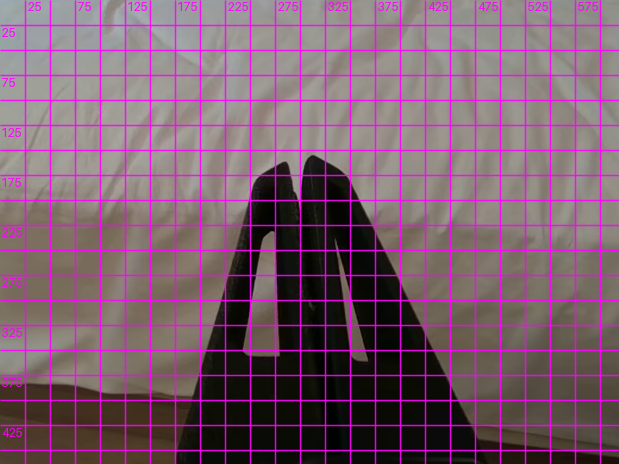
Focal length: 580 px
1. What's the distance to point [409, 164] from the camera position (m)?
About 0.435 m.
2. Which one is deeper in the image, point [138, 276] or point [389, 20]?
Point [389, 20].
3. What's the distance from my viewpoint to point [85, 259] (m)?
About 0.462 m.
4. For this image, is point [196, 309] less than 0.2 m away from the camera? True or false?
False.
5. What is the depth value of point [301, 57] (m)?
About 0.512 m.
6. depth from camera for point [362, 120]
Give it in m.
About 0.456 m.
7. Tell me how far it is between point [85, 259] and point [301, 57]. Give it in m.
About 0.255 m.
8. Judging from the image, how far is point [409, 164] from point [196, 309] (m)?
About 0.206 m.
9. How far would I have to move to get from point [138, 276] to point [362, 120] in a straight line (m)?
About 0.217 m.
